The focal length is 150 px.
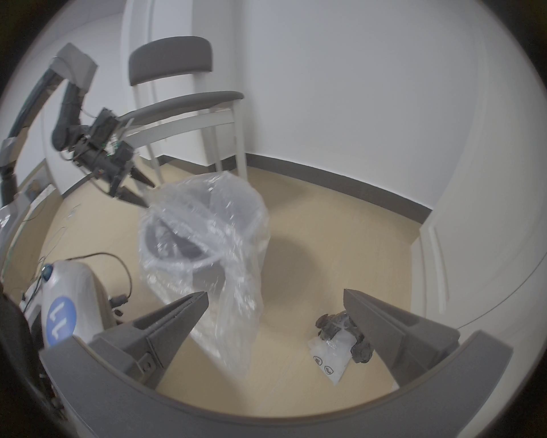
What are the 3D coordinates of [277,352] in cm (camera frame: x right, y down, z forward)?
(1.0, 29.4, 25.7)

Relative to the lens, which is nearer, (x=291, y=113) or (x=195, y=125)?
(x=195, y=125)

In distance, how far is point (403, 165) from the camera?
18.76 inches

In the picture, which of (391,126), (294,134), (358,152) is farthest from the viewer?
(294,134)

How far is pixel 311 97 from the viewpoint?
535mm

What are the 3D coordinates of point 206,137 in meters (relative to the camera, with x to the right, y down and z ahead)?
(-0.359, -0.438, 0.686)

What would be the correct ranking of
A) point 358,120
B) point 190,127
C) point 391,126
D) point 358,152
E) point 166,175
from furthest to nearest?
1. point 166,175
2. point 358,152
3. point 358,120
4. point 391,126
5. point 190,127

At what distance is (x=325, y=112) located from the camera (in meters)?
0.544

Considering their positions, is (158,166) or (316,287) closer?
(316,287)

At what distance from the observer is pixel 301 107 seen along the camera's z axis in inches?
23.01

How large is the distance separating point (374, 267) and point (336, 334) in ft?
0.939

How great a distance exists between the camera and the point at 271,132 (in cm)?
74.9

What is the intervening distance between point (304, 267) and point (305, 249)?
67 millimetres

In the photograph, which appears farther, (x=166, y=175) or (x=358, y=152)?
(x=166, y=175)

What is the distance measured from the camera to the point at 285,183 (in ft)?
2.631

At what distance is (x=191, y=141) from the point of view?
2.426 feet

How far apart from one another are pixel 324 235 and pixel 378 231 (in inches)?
9.67

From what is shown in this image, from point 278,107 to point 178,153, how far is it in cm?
79.0

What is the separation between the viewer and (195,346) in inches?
9.97

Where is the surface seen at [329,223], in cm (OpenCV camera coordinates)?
(22.2, 1.4, 56.4)

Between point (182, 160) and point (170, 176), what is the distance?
15.6 cm

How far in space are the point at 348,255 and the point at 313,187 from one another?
43.5 centimetres

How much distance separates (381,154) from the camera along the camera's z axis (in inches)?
20.13
